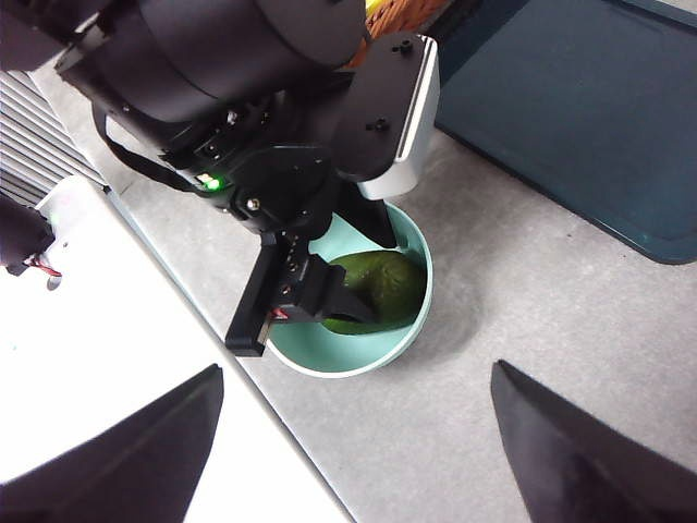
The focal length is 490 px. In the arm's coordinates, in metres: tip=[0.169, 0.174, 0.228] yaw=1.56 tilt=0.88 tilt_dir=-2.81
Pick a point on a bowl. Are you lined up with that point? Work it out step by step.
Bowl: at (328, 357)
Where the gripper would land if lowered vertically: (482, 446)
Gap right in the picture ≈ -0.089 m
Gap up in the picture ≈ 0.053 m
Picture right, in the arm's axes = (cos(yaw), sin(yaw)) = (cos(1.56), sin(1.56)) = (0.011, 1.000)
Picture up, in the arm's axes = (-sin(yaw), cos(yaw)) = (-1.000, 0.011)
Move = gap right · picture right + gap up · picture up = -0.089 · (0.011, 1.000) + 0.053 · (-1.000, 0.011) = (-0.054, -0.088) m
New position = tip + move = (0.169, 0.174) + (-0.054, -0.088) = (0.115, 0.086) m
Length of the move = √((-0.054)² + (-0.088)²) = 0.103 m
Lined up (within 0.02 m)? 0.103 ≥ 0.02, so no
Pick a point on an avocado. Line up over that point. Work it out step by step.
Avocado: at (376, 289)
Where the gripper would land if lowered vertically: (482, 446)
Gap right in the picture ≈ -0.046 m
Gap up in the picture ≈ 0.086 m
Picture right, in the arm's axes = (cos(yaw), sin(yaw)) = (cos(1.56), sin(1.56)) = (0.011, 1.000)
Picture up, in the arm's axes = (-sin(yaw), cos(yaw)) = (-1.000, 0.011)
Move = gap right · picture right + gap up · picture up = -0.046 · (0.011, 1.000) + 0.086 · (-1.000, 0.011) = (-0.087, -0.045) m
New position = tip + move = (0.169, 0.174) + (-0.087, -0.045) = (0.082, 0.129) m
Length of the move = √((-0.087)² + (-0.045)²) = 0.098 m
Lined up to begin with (within 0.02 m)? 0.098 ≥ 0.02, so no
